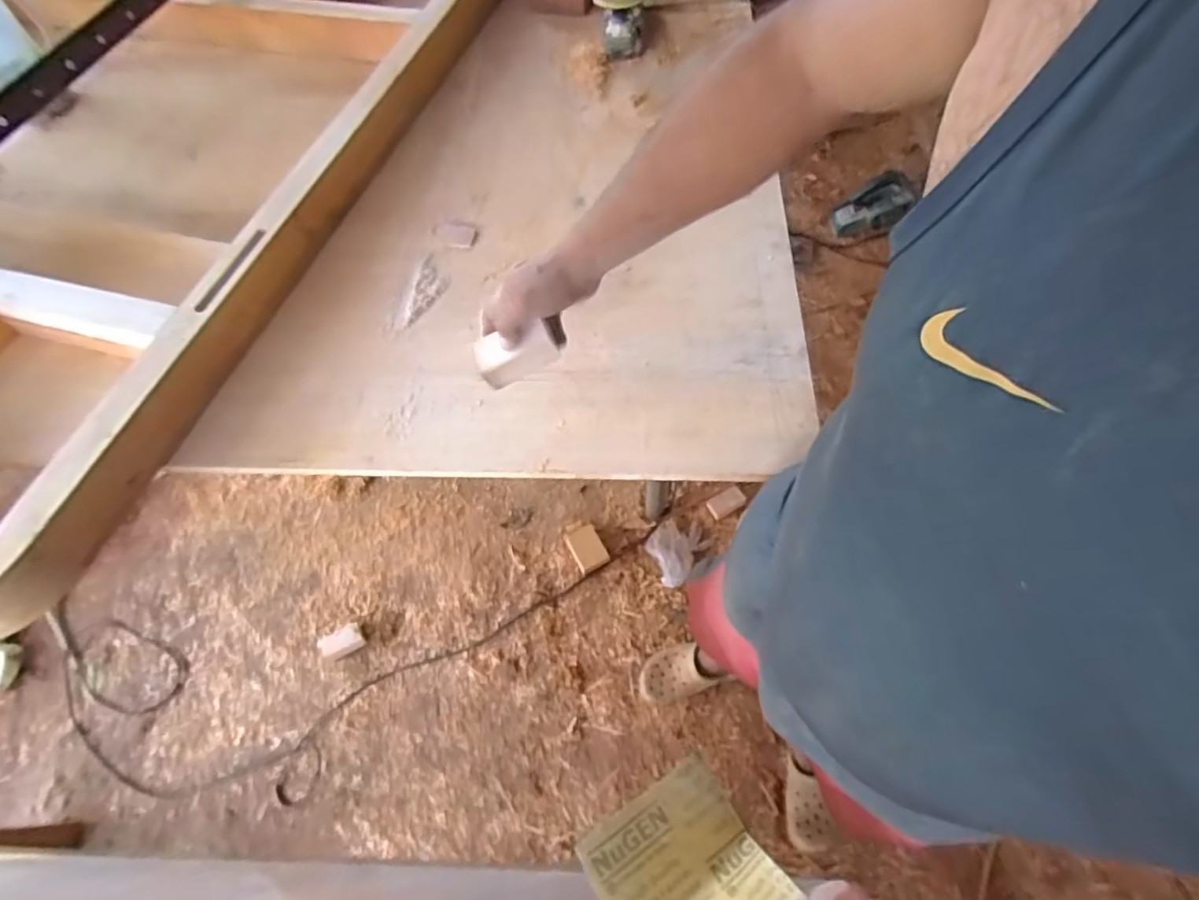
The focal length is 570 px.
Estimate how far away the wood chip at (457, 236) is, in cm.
84.7
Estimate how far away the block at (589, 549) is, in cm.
149.4
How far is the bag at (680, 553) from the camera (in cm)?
147.7
